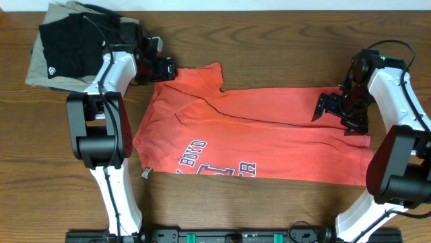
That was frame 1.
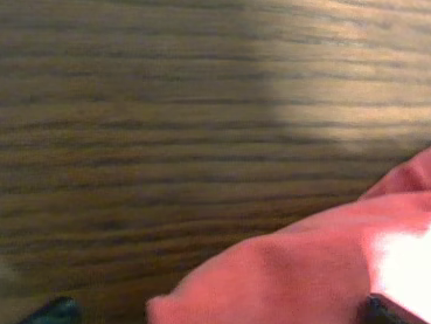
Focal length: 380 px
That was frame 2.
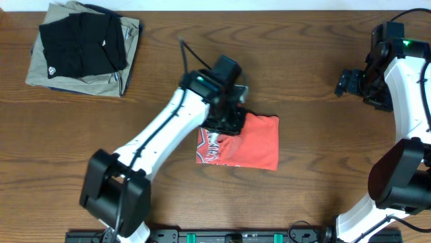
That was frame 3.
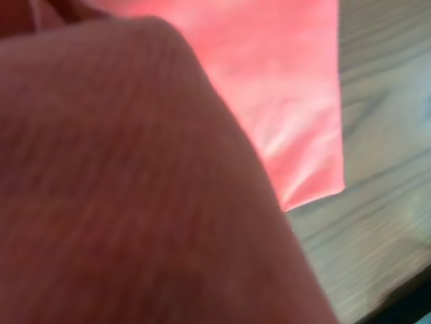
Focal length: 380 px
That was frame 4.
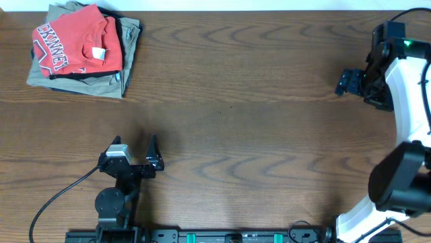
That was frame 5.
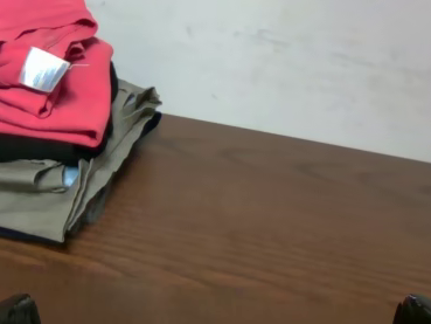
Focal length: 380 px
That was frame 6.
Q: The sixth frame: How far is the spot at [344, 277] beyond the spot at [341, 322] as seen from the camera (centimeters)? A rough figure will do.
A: 5 cm
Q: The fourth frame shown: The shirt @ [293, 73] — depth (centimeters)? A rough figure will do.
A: 23 cm
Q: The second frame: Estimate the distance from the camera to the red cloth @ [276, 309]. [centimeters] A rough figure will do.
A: 9 cm
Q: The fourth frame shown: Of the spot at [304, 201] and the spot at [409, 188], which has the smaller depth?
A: The spot at [304, 201]
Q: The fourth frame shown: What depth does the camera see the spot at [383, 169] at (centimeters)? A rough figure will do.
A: 28 cm
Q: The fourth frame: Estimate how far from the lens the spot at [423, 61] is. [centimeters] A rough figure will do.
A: 26 cm
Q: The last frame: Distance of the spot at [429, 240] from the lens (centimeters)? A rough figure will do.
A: 44 cm
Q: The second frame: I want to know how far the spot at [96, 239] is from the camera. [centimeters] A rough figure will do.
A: 10 cm
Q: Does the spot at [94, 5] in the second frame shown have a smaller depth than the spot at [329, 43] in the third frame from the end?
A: Yes
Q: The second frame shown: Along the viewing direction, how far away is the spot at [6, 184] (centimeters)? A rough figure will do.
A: 10 cm
